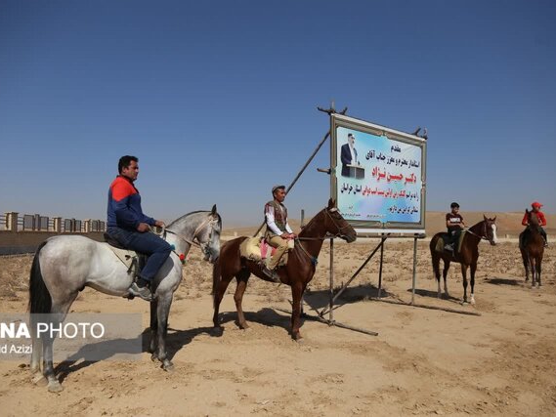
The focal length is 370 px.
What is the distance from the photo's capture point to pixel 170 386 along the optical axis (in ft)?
17.8

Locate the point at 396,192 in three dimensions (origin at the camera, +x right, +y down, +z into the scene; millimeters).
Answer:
(3596, -472, 11444)

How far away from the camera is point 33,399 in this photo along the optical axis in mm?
4898

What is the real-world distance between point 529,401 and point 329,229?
15.6 ft

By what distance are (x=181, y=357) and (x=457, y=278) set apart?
584 inches

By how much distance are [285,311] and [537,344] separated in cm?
599

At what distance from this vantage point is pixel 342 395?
17.3ft

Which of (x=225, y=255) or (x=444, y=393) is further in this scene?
(x=225, y=255)

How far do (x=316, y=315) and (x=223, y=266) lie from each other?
317 centimetres

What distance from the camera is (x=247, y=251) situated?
8.50 m

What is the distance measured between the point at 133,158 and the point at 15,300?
27.7ft

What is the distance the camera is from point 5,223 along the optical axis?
1049 inches

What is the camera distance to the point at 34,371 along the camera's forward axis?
552 centimetres

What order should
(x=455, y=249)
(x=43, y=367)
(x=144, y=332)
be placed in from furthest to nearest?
(x=455, y=249) > (x=144, y=332) > (x=43, y=367)

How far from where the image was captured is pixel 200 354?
688 centimetres

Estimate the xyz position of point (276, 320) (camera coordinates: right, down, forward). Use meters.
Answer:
(-0.05, 2.93, 9.76)

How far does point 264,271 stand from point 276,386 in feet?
10.8

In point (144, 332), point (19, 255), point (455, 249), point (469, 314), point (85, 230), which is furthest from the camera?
point (85, 230)

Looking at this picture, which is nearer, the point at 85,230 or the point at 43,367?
the point at 43,367

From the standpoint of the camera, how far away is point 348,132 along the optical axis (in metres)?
9.88

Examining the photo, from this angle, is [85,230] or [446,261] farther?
[85,230]

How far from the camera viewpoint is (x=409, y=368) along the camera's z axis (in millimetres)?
6380

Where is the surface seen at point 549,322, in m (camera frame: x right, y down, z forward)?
(6.94, 2.93, 9.67)
